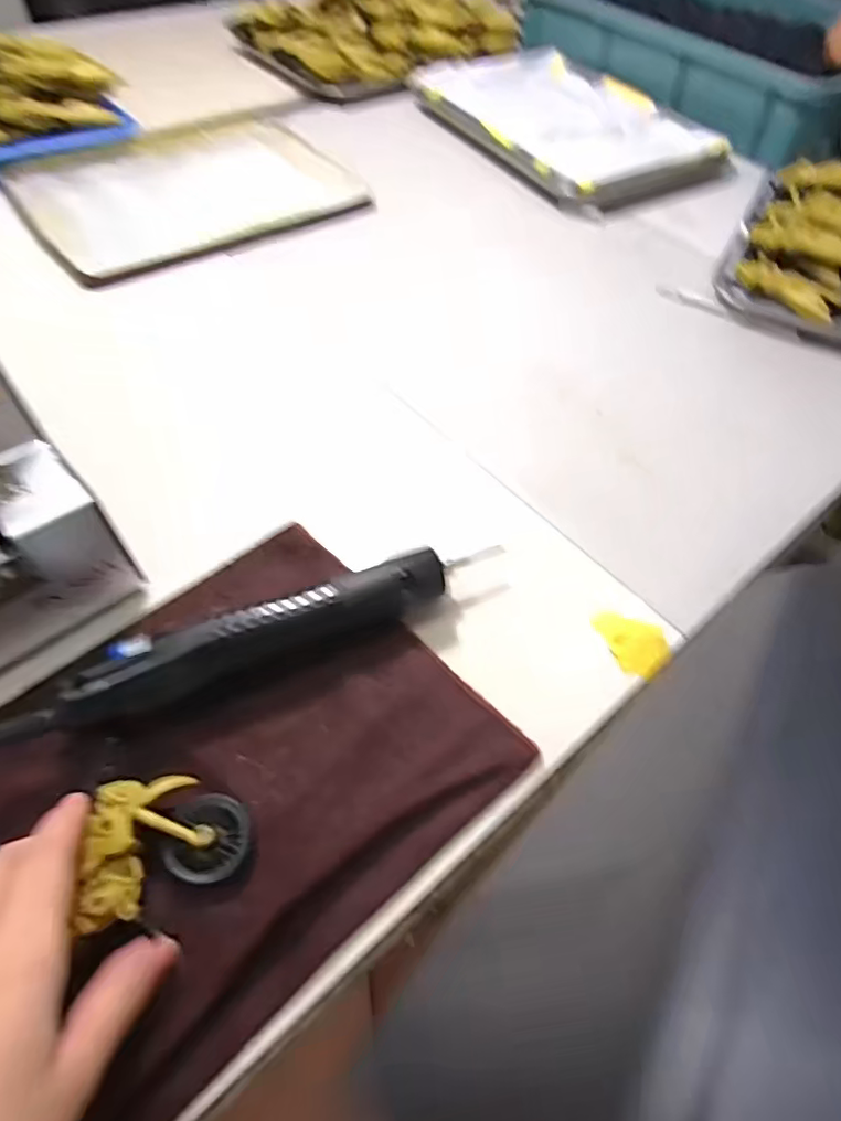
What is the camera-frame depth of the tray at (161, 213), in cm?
66.3
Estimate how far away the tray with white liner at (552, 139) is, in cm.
78.7
